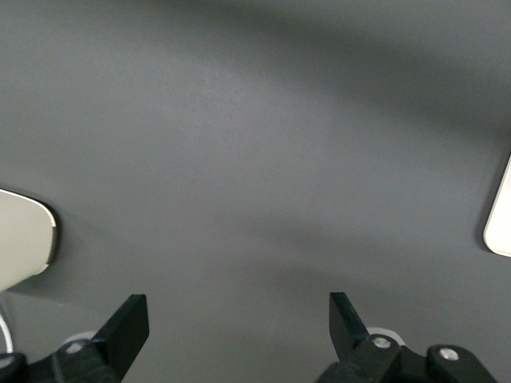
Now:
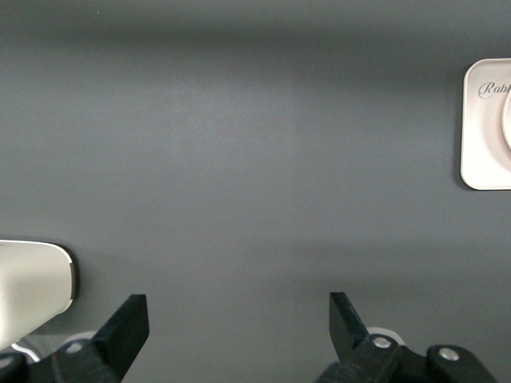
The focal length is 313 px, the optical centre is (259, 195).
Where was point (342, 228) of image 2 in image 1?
[347, 257]
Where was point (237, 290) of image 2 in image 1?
[224, 293]
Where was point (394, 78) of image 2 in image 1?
[445, 116]
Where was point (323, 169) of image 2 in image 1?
[344, 193]
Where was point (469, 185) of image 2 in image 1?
[488, 246]
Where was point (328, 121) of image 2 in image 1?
[363, 144]
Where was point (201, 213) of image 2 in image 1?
[205, 207]
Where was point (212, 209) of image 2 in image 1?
[218, 206]
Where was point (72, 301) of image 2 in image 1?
[47, 265]
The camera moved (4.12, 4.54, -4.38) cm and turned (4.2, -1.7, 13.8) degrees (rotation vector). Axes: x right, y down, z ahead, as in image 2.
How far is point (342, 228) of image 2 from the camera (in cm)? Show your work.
Same point in image 1: (347, 257)
Lens distortion: small
With the camera's turn undone = (347, 257) rotated by (-4.2, 1.7, -13.8) degrees = (374, 257)
Disparity in x = 374 - 342 = 32 px
Pixels from centre = 374 - 259 = 115 px
Depth = (focal length * move right - pixels from centre * move ahead) / disparity = (313 * 4.12 - 115 * (-4.38)) / 32 = (1289.56 - (-503.7)) / 32 = 1793.26 / 32 = 56.0 cm
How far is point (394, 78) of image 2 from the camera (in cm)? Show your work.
Same point in image 1: (445, 116)
Lens distortion: small
With the camera's turn undone = (445, 116) rotated by (-4.2, 1.7, -13.8) degrees = (432, 96)
Disparity in x = 432 - 394 = 38 px
Pixels from centre = 432 - 259 = 173 px
Depth = (focal length * move right - pixels from centre * move ahead) / disparity = (313 * 4.12 - 173 * (-4.38)) / 38 = (1289.56 - (-757.74)) / 38 = 2047.3 / 38 = 53.9 cm
